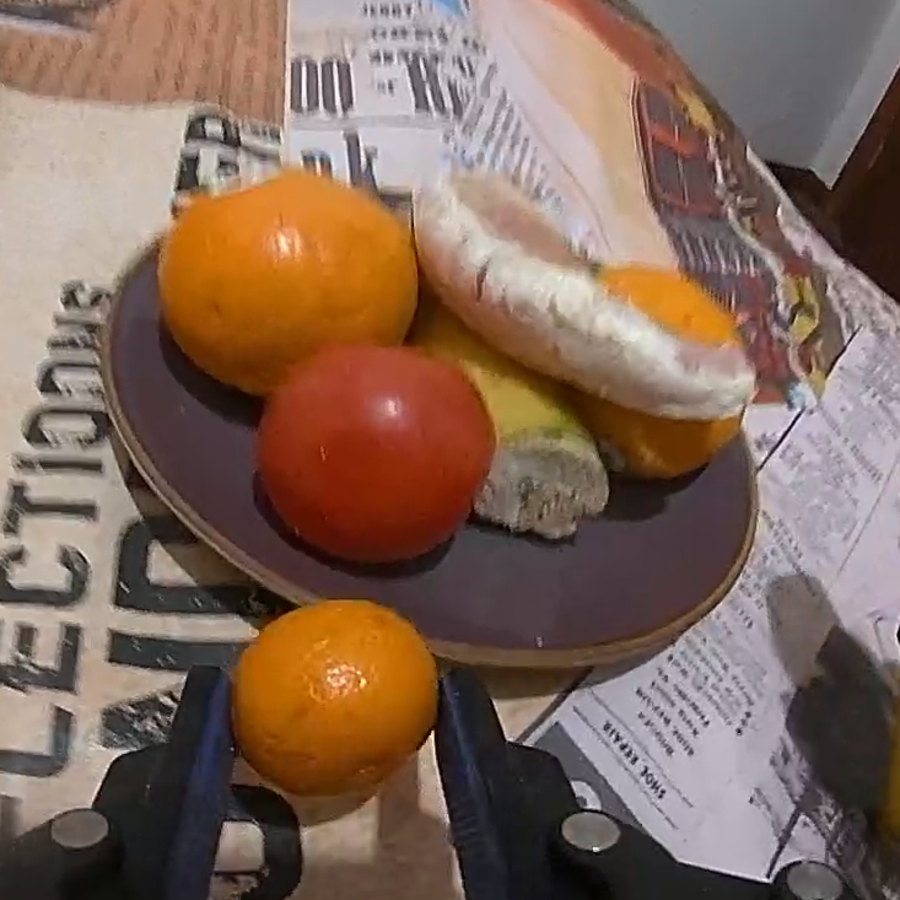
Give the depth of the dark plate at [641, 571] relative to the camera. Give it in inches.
~7.2 inches.
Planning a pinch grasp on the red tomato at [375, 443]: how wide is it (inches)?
~1.8 inches.
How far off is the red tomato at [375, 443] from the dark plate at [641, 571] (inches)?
~3.4 inches.
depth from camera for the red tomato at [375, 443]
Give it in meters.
~0.145 meters.
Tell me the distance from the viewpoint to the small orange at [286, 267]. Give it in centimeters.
~16.5 centimeters.
